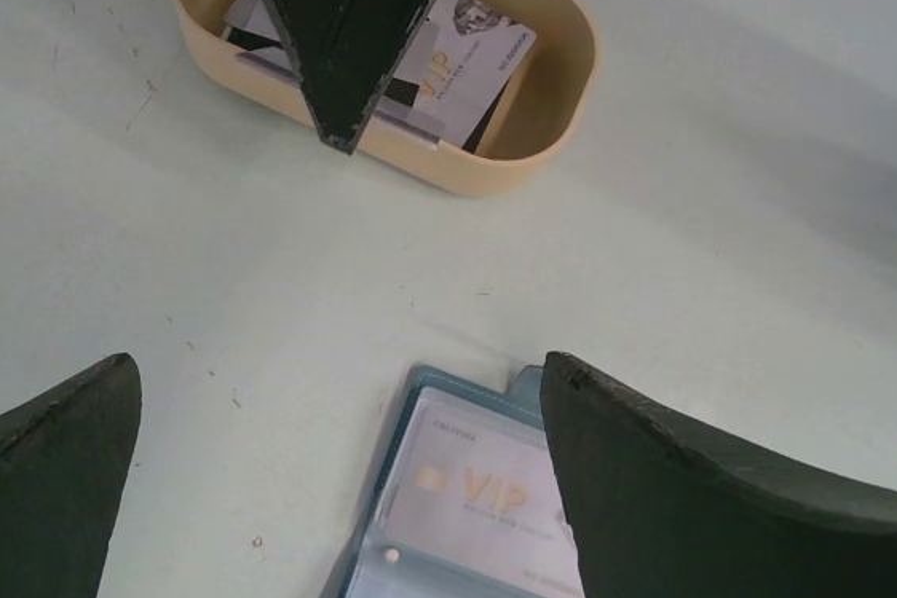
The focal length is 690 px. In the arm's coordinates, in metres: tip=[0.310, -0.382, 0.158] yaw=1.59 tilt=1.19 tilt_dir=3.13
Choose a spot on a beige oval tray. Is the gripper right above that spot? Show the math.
Beige oval tray: pixel (553, 78)
Spot straight below the gripper: (314, 433)
Gap right in the image: about 0.108 m
Gap up in the image: about 0.161 m
Image right, in the arm's axes = (cos(yaw), sin(yaw)) = (cos(1.59), sin(1.59)) = (-0.019, 1.000)
Image up, in the arm's axes = (-sin(yaw), cos(yaw)) = (-1.000, -0.019)
Move = gap right * image right + gap up * image up = 0.108 * (-0.019, 1.000) + 0.161 * (-1.000, -0.019) = (-0.163, 0.105) m
New position = tip + move = (0.310, -0.382) + (-0.163, 0.105) = (0.147, -0.277) m
Distance to move = sqrt((-0.163)^2 + 0.105^2) = 0.194 m
Lined up (within 0.02 m)? 0.194 >= 0.02, so no
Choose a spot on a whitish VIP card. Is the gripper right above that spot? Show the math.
Whitish VIP card: pixel (476, 512)
Spot straight below the gripper: (314, 433)
Gap right in the image: about 0.064 m
Gap up in the image: about -0.032 m
Image right, in the arm's axes = (cos(yaw), sin(yaw)) = (cos(1.59), sin(1.59)) = (-0.019, 1.000)
Image up, in the arm's axes = (-sin(yaw), cos(yaw)) = (-1.000, -0.019)
Move = gap right * image right + gap up * image up = 0.064 * (-0.019, 1.000) + (-0.032) * (-1.000, -0.019) = (0.031, 0.065) m
New position = tip + move = (0.310, -0.382) + (0.031, 0.065) = (0.341, -0.317) m
Distance to move = sqrt(0.031^2 + 0.065^2) = 0.072 m
Lined up (within 0.02 m)? 0.072 >= 0.02, so no
